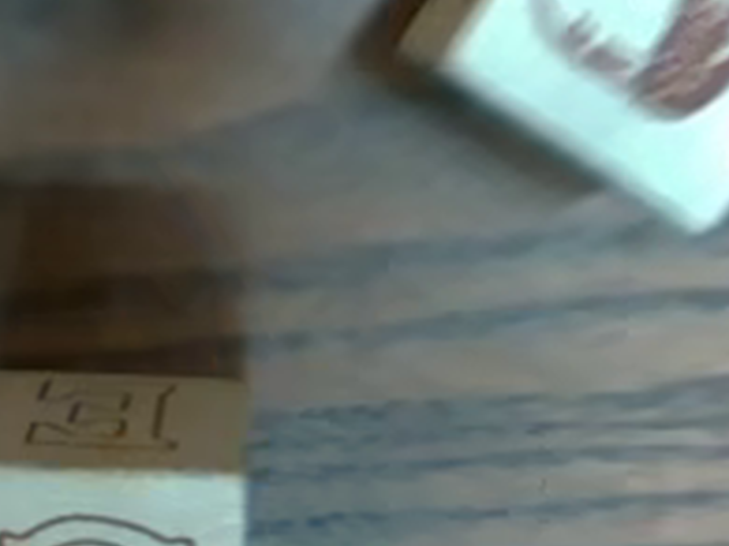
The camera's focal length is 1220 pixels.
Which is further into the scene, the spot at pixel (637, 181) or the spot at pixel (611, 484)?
the spot at pixel (611, 484)
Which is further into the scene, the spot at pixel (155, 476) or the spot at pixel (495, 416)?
the spot at pixel (495, 416)
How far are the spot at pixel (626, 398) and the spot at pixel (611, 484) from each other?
~1.1 centimetres
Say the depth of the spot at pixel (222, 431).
~12.8 centimetres
